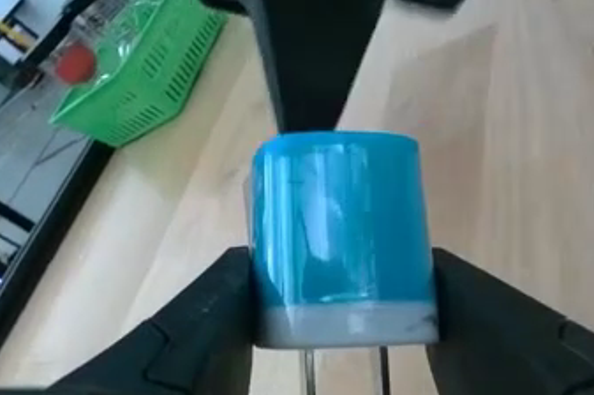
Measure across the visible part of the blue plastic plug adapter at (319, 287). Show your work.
True size ≈ 2.7 cm
Opposite edges: (258, 292), (432, 278)
Size in the image = √((432 - 258)² + (292 - 278)²) = 175 px
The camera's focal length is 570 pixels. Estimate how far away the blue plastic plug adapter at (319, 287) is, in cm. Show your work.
Distance = focal length · true size / size in the image = 570 · 2.7 / 175 = 8.8 cm
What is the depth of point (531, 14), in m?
0.208
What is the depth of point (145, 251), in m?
0.319
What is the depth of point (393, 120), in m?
0.227
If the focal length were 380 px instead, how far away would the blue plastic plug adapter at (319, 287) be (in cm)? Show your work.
Distance = focal length · true size / size in the image = 380 · 2.7 / 175 = 5.9 cm
